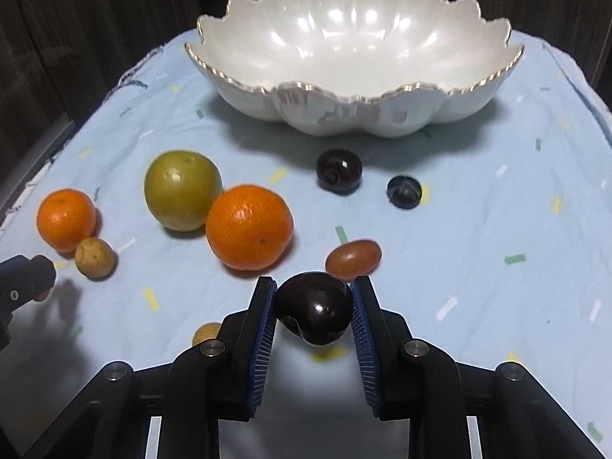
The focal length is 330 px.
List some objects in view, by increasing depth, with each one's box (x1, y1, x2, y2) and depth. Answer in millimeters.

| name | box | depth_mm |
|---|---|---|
| small brown longan | [192, 323, 221, 346] | 128 |
| orange fruit | [205, 185, 294, 271] | 148 |
| green round fruit | [144, 150, 223, 232] | 164 |
| orange fruit | [36, 189, 97, 254] | 166 |

